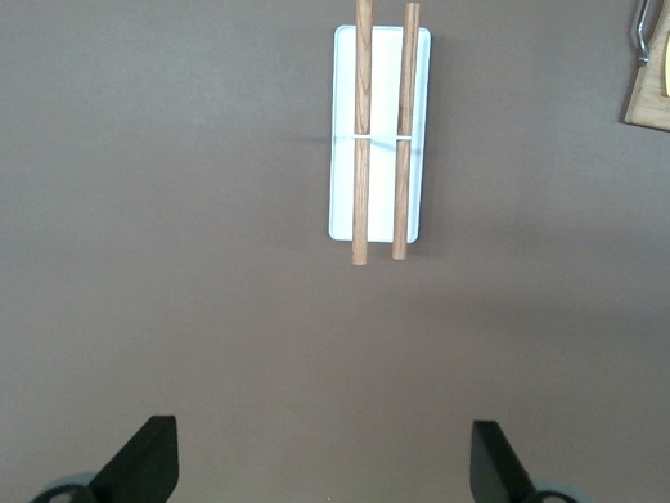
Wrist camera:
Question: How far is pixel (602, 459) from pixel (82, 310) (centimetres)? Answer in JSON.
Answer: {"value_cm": 71.5}

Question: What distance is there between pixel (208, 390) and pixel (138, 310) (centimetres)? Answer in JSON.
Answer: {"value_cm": 13.9}

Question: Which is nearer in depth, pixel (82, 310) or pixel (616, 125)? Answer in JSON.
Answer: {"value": "pixel (616, 125)"}

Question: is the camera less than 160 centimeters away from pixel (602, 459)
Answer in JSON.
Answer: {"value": true}

